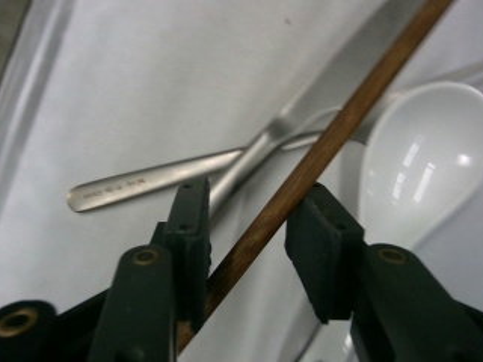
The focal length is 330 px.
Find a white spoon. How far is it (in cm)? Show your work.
Position in the image: (433, 145)
Edges: (376, 125), (462, 201)
Apparent size = √((462 - 376)² + (201 - 125)²) = 115 px
Actual size ≈ 4.2 cm
Distance from the camera = focal length × actual size / apparent size = 330 × 4.2 / 115 = 12.1 cm
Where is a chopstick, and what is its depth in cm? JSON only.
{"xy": [236, 263], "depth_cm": 8.9}
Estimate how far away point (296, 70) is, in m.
0.15
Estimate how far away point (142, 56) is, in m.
0.16
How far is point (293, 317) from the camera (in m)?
0.13
